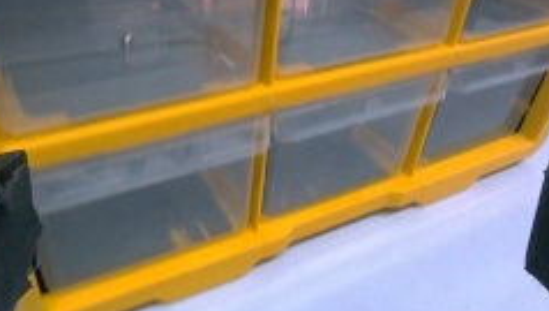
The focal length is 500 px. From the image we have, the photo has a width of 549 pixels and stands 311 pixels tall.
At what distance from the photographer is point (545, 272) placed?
0.09m

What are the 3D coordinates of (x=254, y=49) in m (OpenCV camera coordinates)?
(-0.009, -0.047, 0.222)

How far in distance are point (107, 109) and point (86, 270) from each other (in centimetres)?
9.3

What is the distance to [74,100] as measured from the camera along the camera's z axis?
7.36 inches

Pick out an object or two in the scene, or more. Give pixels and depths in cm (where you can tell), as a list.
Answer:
- cabinet [254, 97]: 23.0 cm
- clear drawers [118, 5]

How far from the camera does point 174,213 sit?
0.832ft

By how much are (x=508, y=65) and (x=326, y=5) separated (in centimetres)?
15.3

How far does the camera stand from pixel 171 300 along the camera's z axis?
274 mm

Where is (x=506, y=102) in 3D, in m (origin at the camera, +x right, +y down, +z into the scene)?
(0.165, -0.038, 0.371)

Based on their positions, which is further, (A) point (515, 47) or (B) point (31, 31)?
(A) point (515, 47)

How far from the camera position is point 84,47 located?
17.8cm

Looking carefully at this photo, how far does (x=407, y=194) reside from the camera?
1.120ft

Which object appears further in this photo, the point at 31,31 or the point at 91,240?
the point at 91,240

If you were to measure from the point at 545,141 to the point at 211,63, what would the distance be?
306mm

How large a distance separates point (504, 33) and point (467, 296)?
15.9 centimetres

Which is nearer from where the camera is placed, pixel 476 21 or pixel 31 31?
pixel 31 31

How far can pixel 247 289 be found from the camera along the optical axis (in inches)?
11.37

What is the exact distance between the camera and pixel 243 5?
0.677 ft
